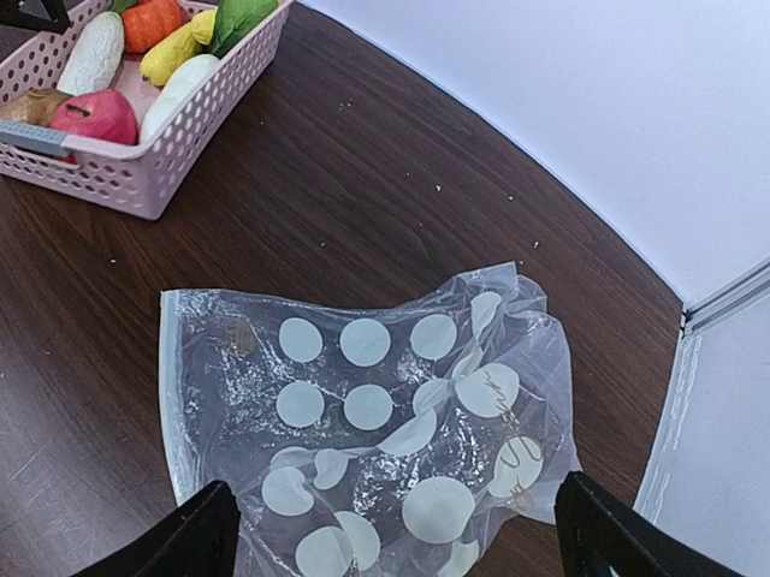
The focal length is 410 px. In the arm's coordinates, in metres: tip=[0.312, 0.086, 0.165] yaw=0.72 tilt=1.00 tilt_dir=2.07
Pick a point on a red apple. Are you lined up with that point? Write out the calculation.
Red apple: pixel (100, 114)
Where the gripper would land if lowered straight down: (337, 505)
Gap right in the picture ~ -0.200 m
Gap up in the picture ~ 0.234 m
Picture right, in the arm's axes = (cos(yaw), sin(yaw)) = (cos(0.72), sin(0.72)) = (0.752, 0.659)
Picture up, in the arm's axes = (-sin(yaw), cos(yaw)) = (-0.659, 0.752)
Move = gap right * picture right + gap up * picture up = -0.200 * (0.752, 0.659) + 0.234 * (-0.659, 0.752) = (-0.305, 0.044) m
New position = tip + move = (0.312, 0.086) + (-0.305, 0.044) = (0.007, 0.130) m
Distance to move = sqrt((-0.305)**2 + 0.044**2) = 0.308 m
Lined up (within 0.02 m)? 0.308 >= 0.02, so no
